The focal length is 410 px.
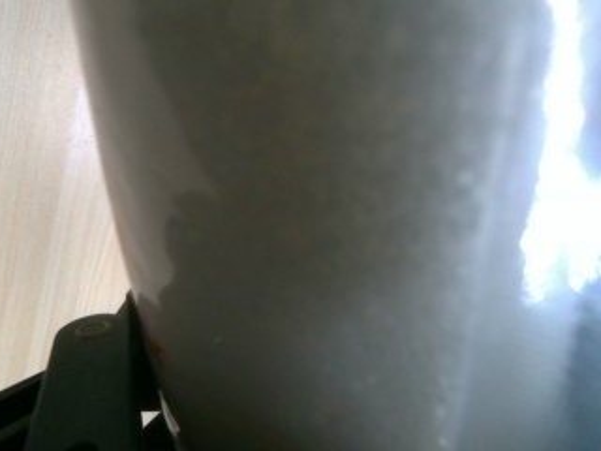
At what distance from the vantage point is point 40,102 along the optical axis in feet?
0.629

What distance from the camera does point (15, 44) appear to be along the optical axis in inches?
6.76

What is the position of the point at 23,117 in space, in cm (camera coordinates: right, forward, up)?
(-13.1, 18.4, 5.1)

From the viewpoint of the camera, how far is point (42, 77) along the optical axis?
189 mm

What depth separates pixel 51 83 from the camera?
196 mm

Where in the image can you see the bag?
(331, 226)

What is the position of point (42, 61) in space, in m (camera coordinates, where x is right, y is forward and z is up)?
(-0.124, 0.187, 0.079)

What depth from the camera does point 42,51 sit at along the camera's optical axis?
18.6 centimetres

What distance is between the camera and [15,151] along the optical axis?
185 mm

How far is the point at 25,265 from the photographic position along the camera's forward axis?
0.206 metres

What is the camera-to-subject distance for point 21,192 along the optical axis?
194mm
